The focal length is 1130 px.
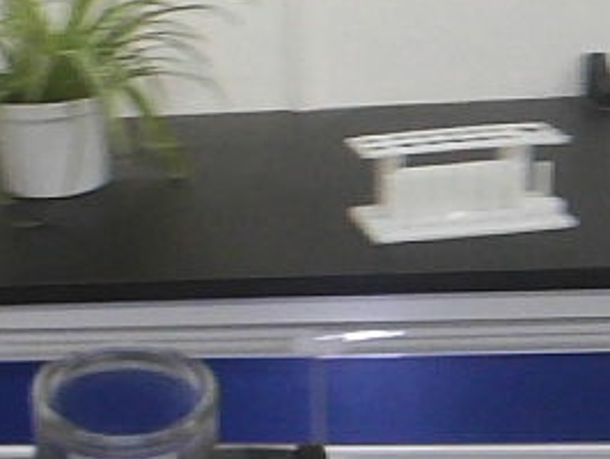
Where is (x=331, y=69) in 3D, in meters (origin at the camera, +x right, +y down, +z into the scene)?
(0.040, -0.249, 1.813)

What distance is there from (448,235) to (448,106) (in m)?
0.605

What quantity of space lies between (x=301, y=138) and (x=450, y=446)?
0.559 meters

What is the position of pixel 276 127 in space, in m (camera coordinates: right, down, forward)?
(-0.042, -0.152, 1.708)

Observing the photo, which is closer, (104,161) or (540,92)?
(104,161)

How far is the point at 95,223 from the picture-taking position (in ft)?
4.266

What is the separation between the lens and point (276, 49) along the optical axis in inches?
70.56

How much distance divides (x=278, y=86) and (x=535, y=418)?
0.760m

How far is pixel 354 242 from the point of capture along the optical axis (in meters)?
1.242

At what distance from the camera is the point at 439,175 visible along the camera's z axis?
1.275 metres

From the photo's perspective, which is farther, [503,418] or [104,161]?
[104,161]

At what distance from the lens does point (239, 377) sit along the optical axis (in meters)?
1.198

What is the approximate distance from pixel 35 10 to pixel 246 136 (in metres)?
0.403

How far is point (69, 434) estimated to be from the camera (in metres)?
0.106

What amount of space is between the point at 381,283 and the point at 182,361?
1.041 meters

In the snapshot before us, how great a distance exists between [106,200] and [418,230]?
0.387 meters

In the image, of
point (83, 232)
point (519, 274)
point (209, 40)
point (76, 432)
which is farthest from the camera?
point (209, 40)

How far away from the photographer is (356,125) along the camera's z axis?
5.611 feet

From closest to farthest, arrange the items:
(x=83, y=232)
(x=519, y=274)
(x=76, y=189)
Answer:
1. (x=519, y=274)
2. (x=83, y=232)
3. (x=76, y=189)

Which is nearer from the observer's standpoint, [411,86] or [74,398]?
[74,398]

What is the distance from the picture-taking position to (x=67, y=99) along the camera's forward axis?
4.463 feet

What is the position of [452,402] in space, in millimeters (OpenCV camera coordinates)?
(153, 182, 1233)

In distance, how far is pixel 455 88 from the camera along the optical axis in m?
1.844
